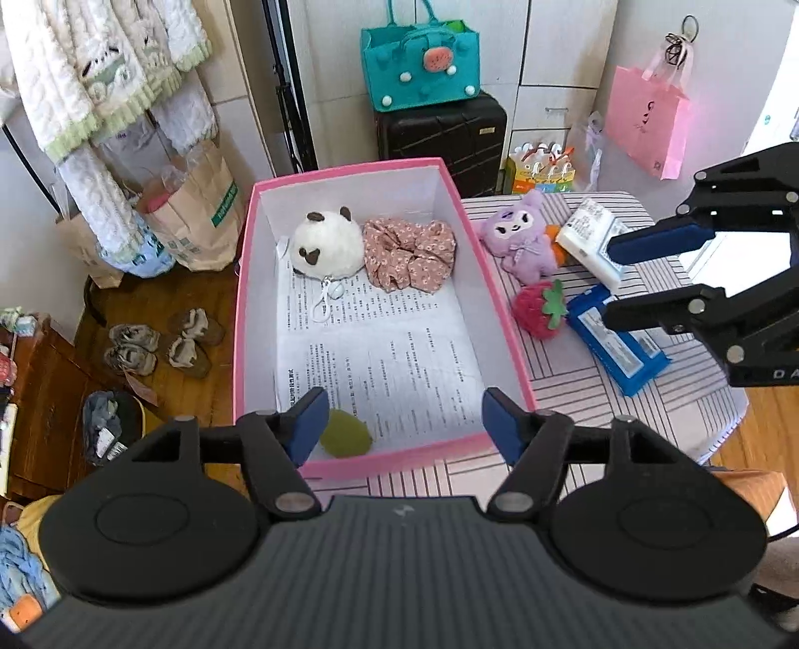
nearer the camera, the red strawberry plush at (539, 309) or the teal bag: red strawberry plush
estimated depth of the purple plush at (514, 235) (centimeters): 41
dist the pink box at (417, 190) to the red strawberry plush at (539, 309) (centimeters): 18
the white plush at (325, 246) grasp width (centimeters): 8
